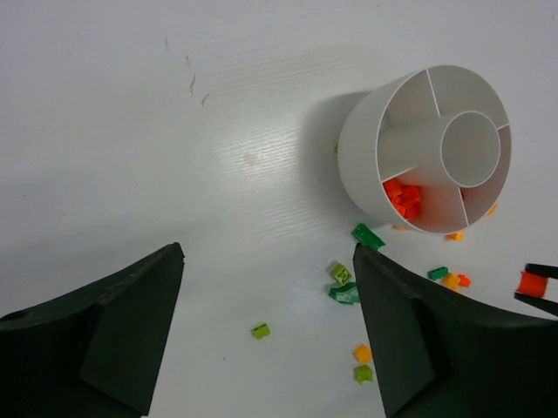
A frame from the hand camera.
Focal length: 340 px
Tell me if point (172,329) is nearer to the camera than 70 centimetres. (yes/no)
yes
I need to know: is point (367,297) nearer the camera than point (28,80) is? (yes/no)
yes
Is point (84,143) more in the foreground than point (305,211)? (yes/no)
yes
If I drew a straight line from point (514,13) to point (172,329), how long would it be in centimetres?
54.3 centimetres
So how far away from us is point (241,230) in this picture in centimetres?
34.4 centimetres
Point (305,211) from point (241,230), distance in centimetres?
7.1 centimetres
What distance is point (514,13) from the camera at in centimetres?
42.1 centimetres
